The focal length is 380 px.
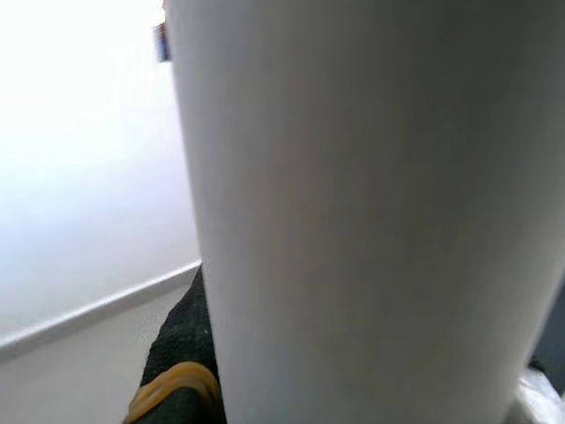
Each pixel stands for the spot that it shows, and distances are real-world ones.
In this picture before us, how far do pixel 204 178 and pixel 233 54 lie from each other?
0.019 metres

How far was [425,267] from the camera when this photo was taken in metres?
0.054

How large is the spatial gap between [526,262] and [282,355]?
0.137ft

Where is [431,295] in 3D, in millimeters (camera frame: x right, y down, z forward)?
(22, 12, 55)

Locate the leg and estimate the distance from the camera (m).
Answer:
(358,209), 0.052 m

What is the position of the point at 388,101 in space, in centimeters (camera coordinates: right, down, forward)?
(1.4, -1.4, 4.8)

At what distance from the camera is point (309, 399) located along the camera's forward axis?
0.203 ft

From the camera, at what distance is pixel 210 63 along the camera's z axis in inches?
2.25

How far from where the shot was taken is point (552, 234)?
2.40 inches

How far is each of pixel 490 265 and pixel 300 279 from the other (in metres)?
0.029

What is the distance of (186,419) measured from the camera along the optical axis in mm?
66

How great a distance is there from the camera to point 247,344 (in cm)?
6.3

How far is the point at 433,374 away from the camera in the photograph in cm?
5.9

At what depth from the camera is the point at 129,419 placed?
0.218 ft
